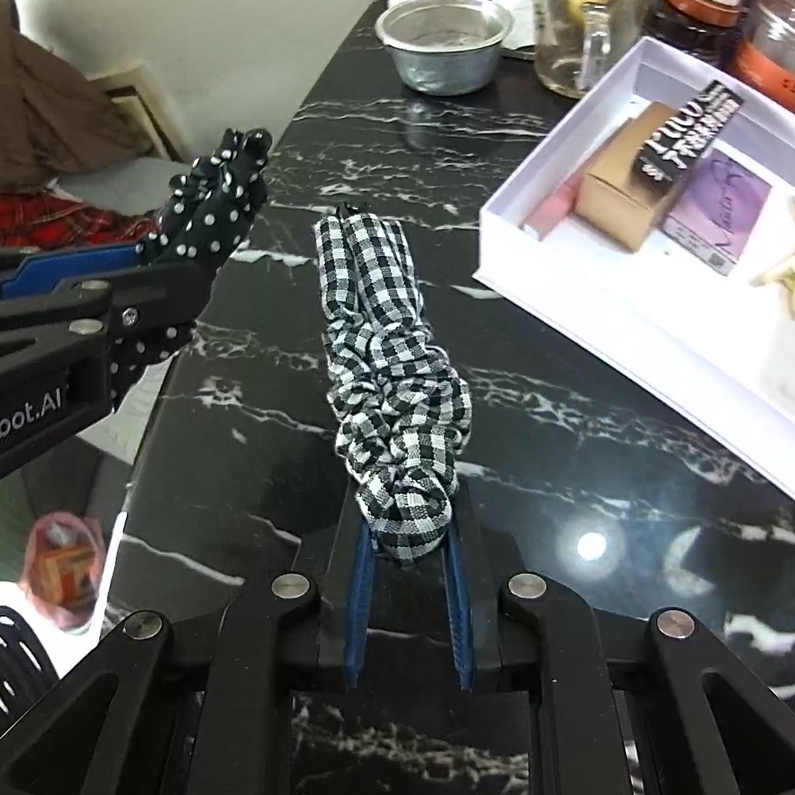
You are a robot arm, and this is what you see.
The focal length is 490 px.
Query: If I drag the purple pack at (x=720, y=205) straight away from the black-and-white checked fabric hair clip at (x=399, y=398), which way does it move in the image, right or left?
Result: right
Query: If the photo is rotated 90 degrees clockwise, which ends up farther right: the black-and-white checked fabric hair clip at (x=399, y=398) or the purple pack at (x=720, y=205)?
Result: the purple pack
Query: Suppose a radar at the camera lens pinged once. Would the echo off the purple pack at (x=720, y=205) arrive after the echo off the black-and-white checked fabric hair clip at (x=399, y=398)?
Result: yes
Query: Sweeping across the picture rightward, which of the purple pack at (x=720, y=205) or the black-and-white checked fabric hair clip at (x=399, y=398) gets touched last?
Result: the purple pack
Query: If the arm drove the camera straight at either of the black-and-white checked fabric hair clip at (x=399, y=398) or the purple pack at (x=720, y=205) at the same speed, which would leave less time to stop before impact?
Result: the black-and-white checked fabric hair clip
